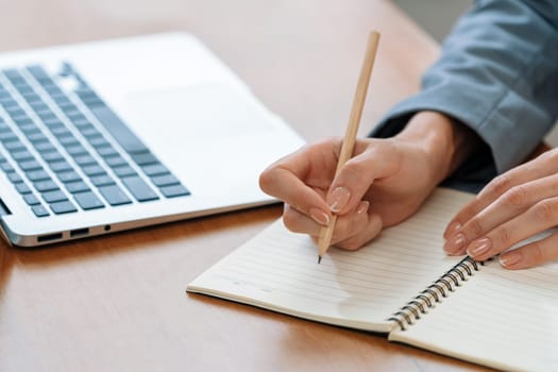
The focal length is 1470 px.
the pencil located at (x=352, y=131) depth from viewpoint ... 102.2 cm.
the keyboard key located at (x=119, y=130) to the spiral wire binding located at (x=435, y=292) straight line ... 32.2 cm.
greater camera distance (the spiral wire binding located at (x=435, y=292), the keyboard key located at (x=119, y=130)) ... The keyboard key.
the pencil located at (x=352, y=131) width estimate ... 0.6 cm.
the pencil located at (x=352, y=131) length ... 16.1 cm.
